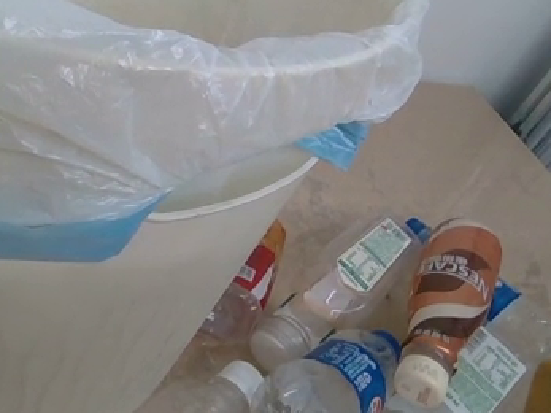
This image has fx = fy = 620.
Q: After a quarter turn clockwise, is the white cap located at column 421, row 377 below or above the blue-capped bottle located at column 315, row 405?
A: Below.
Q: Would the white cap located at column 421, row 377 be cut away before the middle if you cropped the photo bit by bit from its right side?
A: Yes.
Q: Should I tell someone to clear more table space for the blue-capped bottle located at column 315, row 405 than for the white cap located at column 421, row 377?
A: Yes.
